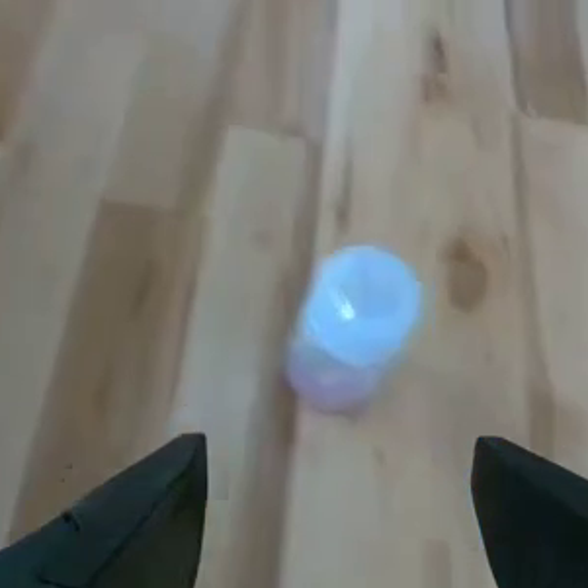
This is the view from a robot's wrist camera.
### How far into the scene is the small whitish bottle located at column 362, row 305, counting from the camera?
Approximately 18.5 cm

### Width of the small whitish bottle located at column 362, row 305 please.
Approximately 3.2 cm

